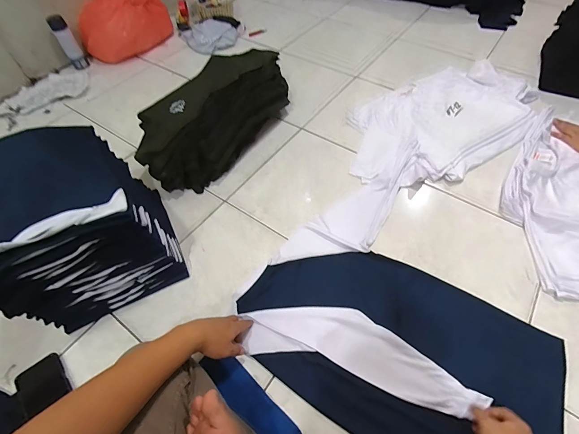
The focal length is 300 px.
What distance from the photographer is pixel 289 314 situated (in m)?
0.703

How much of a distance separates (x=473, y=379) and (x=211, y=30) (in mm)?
1739

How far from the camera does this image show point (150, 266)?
0.709m

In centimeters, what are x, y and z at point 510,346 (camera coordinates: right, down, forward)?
(48.9, 28.7, 67.1)

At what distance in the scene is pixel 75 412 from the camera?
36.5cm

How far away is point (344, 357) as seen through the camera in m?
0.636

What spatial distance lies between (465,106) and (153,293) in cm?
125.1

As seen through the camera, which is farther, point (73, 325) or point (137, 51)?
point (137, 51)

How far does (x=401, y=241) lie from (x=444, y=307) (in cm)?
19.6

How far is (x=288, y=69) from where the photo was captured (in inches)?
52.62

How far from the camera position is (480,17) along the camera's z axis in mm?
1687

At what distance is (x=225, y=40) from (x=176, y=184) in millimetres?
1007

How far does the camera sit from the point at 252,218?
86.7 cm

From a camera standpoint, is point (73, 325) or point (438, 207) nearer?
point (73, 325)

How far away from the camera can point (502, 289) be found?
0.736 metres

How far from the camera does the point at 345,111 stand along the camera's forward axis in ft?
3.752

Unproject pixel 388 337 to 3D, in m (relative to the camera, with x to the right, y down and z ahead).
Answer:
(0.216, 0.264, 0.664)

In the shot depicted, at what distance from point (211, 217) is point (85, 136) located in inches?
14.27

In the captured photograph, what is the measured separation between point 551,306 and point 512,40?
1428 millimetres

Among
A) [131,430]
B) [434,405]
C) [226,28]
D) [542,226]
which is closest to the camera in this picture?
[131,430]

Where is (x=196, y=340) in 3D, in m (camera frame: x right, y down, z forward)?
(-0.157, 0.208, 0.510)

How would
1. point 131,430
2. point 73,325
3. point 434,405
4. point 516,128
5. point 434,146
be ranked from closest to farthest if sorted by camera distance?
point 131,430, point 434,405, point 73,325, point 434,146, point 516,128

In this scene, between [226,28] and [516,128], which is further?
[226,28]
